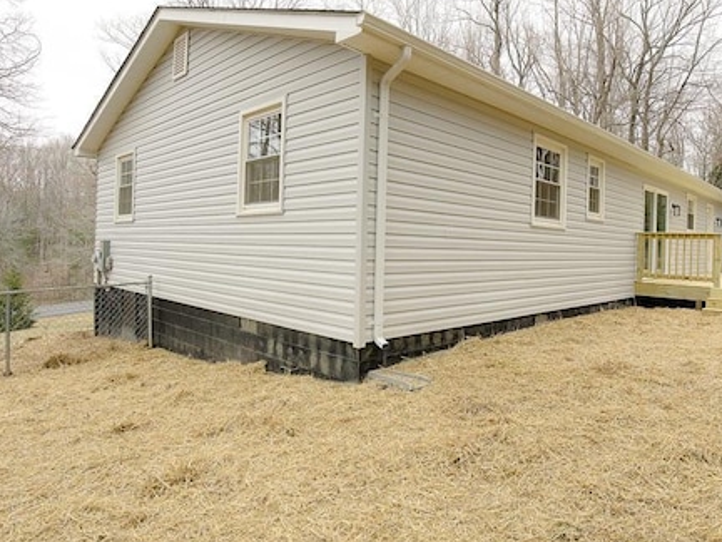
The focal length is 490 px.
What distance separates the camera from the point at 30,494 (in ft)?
9.98

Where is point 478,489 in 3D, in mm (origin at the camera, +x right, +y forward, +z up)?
(614, 2543, -1111)

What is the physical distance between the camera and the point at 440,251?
5183 mm

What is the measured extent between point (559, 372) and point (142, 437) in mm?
3431

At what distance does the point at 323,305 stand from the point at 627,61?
1901cm

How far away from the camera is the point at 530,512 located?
2.28 metres

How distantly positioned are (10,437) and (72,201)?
26160 millimetres

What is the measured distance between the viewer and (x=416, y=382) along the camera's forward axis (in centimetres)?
424

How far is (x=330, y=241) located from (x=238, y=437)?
1921 millimetres

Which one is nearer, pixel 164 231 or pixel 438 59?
pixel 438 59

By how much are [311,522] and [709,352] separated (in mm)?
4797

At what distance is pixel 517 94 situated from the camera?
529 cm

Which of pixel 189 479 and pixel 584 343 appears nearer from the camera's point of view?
pixel 189 479

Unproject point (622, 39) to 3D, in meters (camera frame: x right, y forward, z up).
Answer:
(10.14, 17.46, 8.98)

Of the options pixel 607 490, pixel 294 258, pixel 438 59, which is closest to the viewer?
pixel 607 490

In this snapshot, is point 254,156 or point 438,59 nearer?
point 438,59

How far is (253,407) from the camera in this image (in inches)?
165

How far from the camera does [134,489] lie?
294 cm

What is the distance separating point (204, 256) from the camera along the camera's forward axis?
6.91 m

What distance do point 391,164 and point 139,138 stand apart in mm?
6084

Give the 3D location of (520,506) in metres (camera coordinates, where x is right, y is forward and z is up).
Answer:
(0.77, 2.34, -1.11)

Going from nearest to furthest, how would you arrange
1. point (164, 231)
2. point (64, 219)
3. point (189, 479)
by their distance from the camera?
point (189, 479)
point (164, 231)
point (64, 219)

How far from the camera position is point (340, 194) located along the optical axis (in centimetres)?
463
